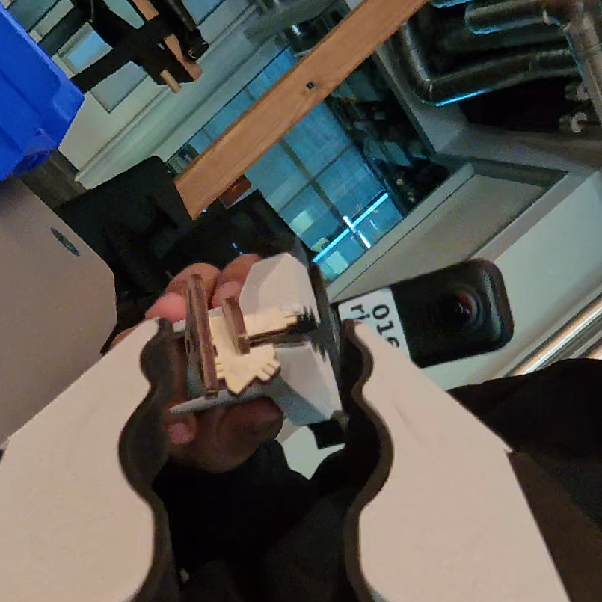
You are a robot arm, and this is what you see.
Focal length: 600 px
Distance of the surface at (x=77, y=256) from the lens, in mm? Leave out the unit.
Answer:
563
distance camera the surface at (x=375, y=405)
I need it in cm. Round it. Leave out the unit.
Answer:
10
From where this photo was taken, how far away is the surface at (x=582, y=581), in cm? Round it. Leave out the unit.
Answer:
7
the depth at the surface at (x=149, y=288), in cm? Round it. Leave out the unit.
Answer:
248
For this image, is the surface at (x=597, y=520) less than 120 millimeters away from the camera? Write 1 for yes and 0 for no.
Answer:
0
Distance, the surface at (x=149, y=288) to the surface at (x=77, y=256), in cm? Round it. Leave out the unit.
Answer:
196
